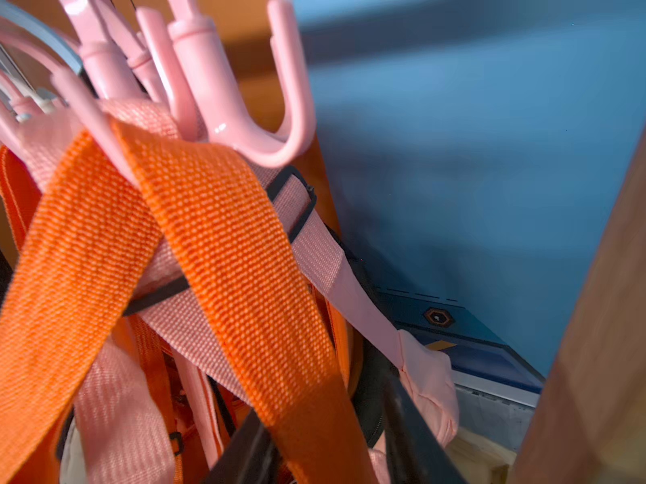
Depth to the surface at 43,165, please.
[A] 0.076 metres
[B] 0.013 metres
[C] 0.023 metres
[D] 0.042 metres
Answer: A
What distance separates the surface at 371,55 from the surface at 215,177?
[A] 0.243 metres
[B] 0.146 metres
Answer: A
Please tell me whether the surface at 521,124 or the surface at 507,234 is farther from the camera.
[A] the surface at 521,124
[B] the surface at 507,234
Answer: B
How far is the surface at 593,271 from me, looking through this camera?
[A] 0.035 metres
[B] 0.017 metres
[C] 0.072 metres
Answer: C
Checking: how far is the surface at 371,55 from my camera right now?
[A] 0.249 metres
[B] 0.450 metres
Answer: A
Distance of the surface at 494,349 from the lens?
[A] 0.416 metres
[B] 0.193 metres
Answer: A
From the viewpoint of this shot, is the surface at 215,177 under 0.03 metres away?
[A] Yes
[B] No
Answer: B
